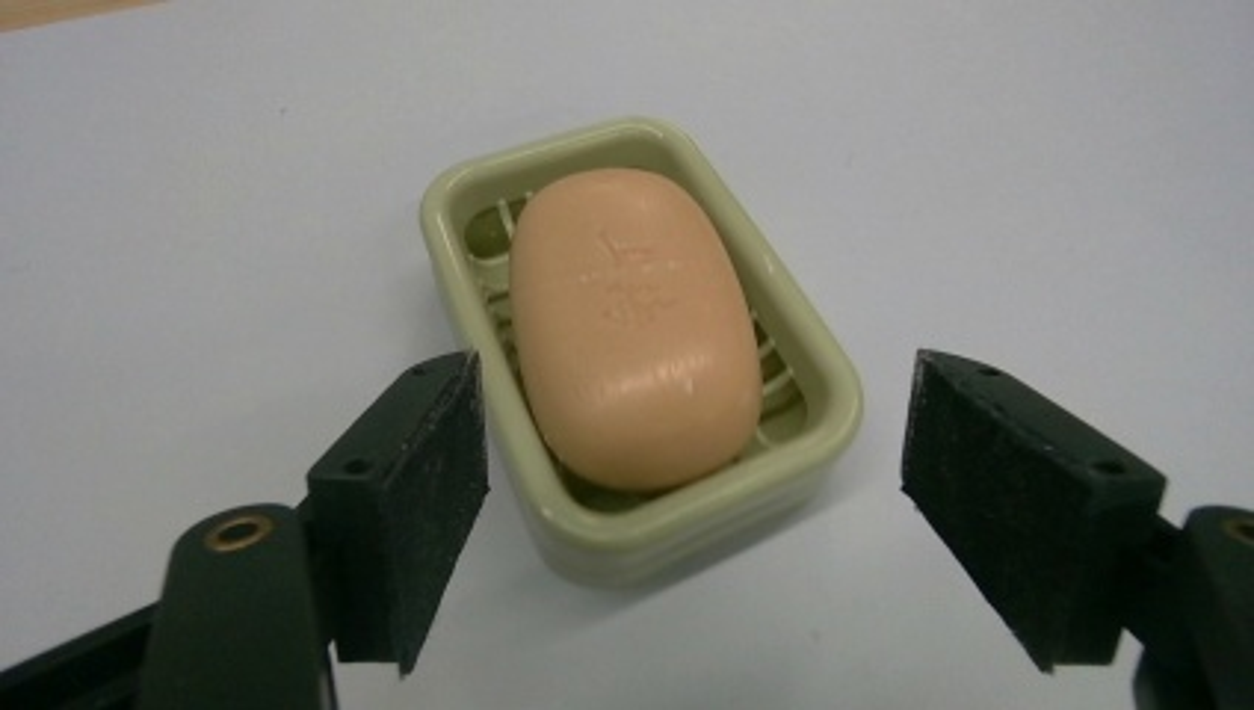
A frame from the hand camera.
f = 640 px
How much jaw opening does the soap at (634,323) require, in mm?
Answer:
Roughly 54 mm.
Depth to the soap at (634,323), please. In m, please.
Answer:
Maybe 0.146 m.
